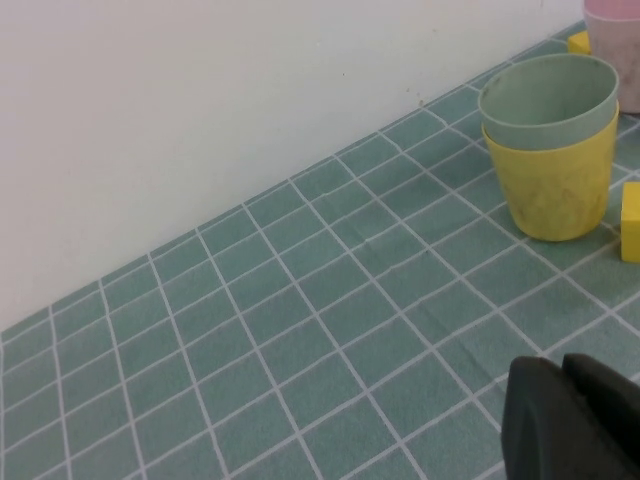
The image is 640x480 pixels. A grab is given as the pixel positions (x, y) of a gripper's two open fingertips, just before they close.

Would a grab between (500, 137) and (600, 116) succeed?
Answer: No

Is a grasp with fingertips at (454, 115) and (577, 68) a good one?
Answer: No

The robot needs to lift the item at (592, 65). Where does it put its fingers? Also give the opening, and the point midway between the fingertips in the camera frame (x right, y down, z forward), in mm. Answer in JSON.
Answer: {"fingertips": [[476, 139], [627, 114]], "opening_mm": 90, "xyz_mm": [145, -76, 391]}

